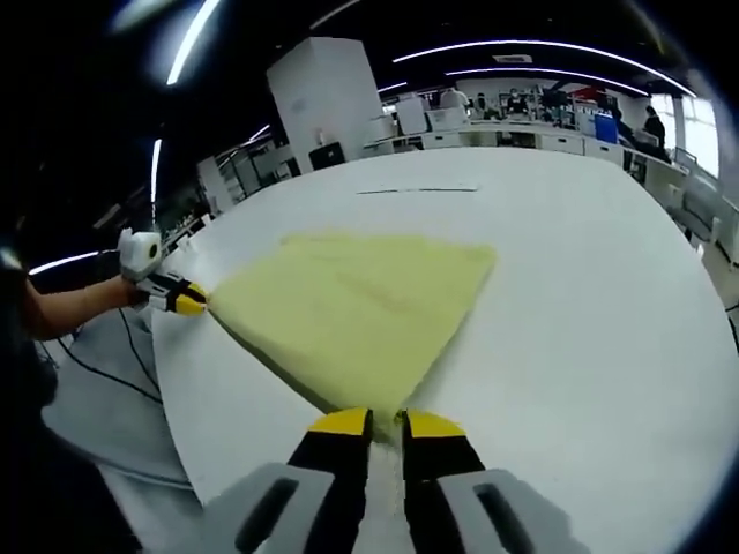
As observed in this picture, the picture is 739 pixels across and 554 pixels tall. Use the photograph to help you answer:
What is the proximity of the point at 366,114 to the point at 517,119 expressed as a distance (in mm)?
3719

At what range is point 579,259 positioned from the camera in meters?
0.198

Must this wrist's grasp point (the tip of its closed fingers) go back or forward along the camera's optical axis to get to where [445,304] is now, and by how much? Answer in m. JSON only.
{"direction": "forward", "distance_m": 0.070}

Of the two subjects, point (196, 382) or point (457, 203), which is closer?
point (196, 382)

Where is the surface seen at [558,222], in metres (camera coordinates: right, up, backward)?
(0.242, 0.102, -0.260)

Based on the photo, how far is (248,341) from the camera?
23.3 centimetres

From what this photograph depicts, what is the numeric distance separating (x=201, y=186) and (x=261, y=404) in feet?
20.747

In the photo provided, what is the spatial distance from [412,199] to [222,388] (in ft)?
1.405

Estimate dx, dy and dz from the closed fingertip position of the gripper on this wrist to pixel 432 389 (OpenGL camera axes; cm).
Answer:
(2.1, -0.5, -2.0)

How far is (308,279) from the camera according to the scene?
290 mm

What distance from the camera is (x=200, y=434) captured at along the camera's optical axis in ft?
0.492

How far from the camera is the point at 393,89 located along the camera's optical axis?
14.654 ft

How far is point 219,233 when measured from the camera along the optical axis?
814 millimetres

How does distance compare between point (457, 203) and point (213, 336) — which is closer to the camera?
point (213, 336)

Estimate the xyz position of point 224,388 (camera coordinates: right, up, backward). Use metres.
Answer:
(-0.152, -0.089, -0.189)

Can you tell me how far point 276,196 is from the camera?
100.1 cm

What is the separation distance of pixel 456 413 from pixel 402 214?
1.079ft

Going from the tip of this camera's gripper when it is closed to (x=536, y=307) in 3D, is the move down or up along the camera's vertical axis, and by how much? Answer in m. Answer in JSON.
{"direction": "up", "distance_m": 0.046}

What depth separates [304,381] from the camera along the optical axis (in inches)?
6.83

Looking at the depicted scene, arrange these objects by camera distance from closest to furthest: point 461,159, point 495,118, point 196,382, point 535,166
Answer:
point 196,382 < point 535,166 < point 461,159 < point 495,118

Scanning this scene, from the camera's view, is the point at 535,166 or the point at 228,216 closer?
the point at 535,166

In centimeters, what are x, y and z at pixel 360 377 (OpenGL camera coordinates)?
(-1.4, -5.4, -15.3)

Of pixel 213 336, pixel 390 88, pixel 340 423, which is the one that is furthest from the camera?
pixel 390 88

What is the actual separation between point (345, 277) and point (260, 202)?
3.591 ft

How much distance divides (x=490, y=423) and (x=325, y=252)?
29.8cm

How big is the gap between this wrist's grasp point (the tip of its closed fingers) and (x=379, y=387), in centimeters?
2.0

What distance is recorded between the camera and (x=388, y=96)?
4.580 m
